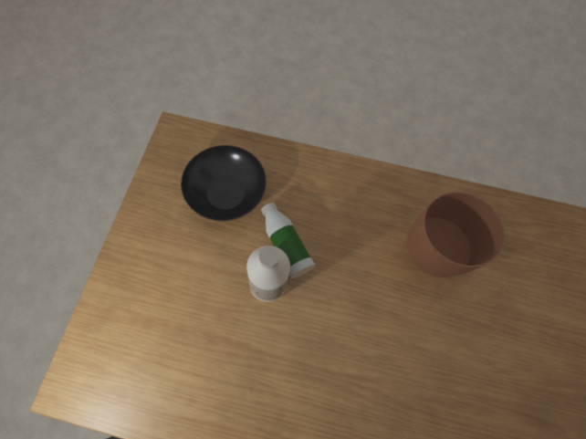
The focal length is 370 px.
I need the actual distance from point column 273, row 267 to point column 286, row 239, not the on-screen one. 13.6 cm
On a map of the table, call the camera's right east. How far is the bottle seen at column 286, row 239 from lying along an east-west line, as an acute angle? 62 degrees
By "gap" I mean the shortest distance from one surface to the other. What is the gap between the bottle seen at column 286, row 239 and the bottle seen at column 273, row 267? 0.5 cm
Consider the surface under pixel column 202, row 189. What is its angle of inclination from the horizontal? 32 degrees
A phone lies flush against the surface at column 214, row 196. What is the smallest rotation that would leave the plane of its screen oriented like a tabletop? 0 degrees
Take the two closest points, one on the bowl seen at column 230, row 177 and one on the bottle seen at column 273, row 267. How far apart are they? 9.4 cm
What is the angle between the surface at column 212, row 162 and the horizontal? 41 degrees
